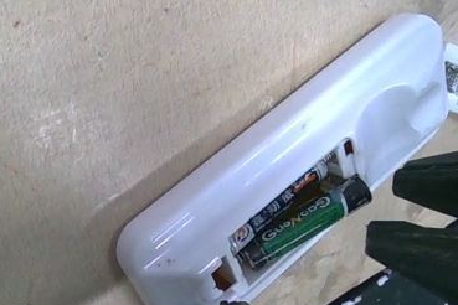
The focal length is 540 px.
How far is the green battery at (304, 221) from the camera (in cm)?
17.1
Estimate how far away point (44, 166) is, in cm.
13.7
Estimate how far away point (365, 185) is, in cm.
16.7
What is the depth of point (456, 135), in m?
0.233
